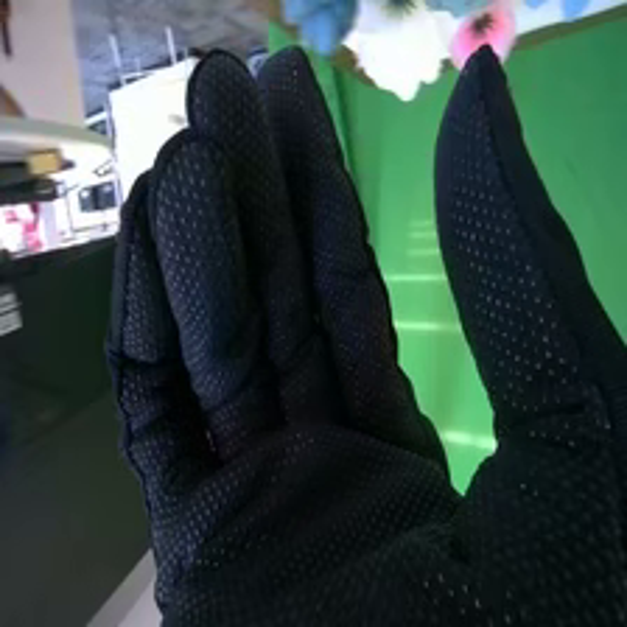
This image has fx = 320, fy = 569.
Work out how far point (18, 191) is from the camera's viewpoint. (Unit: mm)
483 mm
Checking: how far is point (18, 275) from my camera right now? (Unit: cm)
48.2 cm
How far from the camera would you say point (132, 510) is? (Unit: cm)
58.3 cm
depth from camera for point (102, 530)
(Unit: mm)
547 mm
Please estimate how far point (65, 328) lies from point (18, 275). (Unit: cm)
7.4 cm
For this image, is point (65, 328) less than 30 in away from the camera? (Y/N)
Y
